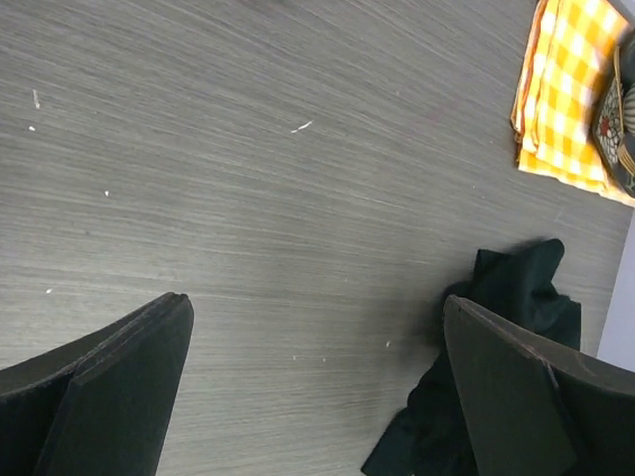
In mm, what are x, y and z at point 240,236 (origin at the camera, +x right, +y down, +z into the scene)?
(-61, -1, 353)

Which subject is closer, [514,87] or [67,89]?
[67,89]

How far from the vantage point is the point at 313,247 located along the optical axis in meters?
0.393

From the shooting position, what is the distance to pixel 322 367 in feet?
1.367

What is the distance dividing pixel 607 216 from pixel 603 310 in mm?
167

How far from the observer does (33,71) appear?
26.5 cm

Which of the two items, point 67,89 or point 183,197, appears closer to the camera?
point 67,89

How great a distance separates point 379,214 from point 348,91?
0.118m

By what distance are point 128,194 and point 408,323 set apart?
31.0cm

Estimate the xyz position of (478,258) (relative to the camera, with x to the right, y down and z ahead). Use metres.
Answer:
(0.193, 0.025, 0.522)

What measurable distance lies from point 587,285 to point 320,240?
52.7 centimetres

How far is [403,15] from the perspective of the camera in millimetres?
410

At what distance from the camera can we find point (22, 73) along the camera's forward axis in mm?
263

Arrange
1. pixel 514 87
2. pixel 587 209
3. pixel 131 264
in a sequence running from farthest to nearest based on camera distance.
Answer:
pixel 587 209 → pixel 514 87 → pixel 131 264

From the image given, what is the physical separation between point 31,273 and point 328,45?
280 mm

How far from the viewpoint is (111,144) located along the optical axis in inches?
11.56

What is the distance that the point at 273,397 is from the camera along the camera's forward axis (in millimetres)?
391

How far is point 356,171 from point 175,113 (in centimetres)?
16.6

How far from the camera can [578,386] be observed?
0.071 m

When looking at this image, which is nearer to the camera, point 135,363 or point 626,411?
point 626,411

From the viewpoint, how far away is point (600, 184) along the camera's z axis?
640 mm

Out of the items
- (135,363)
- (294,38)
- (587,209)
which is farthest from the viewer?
(587,209)

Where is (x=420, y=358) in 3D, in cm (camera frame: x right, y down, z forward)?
(11.6, 13.7, 49.3)
